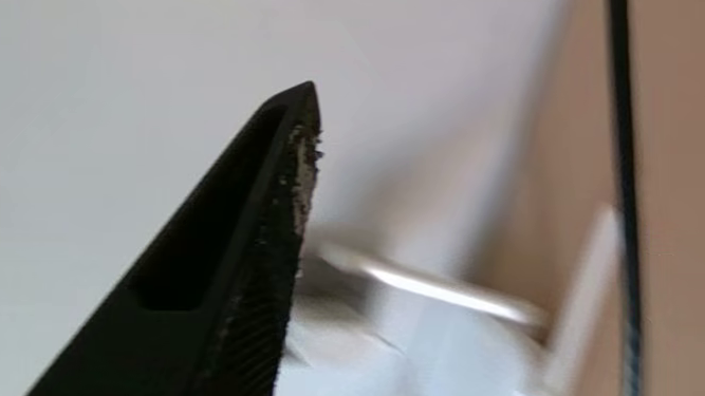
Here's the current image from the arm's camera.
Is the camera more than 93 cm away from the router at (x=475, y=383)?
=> Nope
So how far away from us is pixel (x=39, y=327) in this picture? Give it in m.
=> 0.473 m.
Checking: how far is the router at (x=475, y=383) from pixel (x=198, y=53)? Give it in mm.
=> Straight line: 311 mm.
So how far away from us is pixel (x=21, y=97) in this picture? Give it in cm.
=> About 42.5 cm.
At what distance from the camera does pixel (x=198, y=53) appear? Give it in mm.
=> 453 mm.
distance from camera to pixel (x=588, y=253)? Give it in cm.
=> Somewhere near 47.7 cm.
